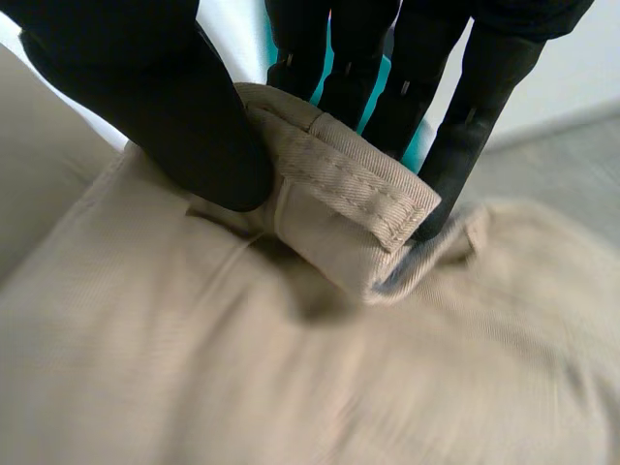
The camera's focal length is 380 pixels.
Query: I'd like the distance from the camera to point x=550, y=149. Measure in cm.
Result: Estimated at 75 centimeters.
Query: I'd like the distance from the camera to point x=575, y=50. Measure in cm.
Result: Estimated at 68 centimeters.
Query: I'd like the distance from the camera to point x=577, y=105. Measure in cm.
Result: Estimated at 75 centimeters.
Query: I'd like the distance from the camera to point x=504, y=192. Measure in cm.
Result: Estimated at 75 centimeters.
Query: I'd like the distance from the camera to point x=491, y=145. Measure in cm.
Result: Estimated at 83 centimeters.
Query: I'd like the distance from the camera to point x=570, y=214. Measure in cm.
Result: Estimated at 66 centimeters.
